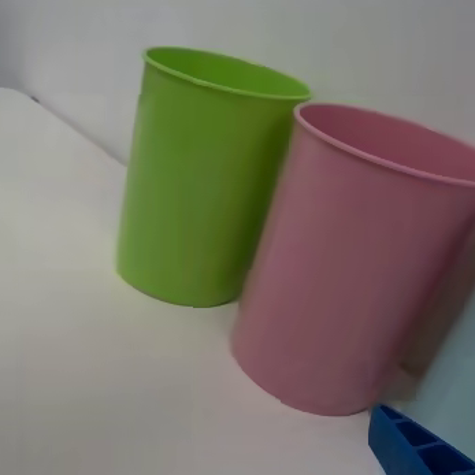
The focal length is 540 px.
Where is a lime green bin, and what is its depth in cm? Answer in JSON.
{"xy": [201, 181], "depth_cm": 48.0}
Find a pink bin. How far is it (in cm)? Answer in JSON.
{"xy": [356, 258], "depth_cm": 38.1}
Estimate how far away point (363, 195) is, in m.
0.36
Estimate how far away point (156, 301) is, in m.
0.55
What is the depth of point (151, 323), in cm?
51.6
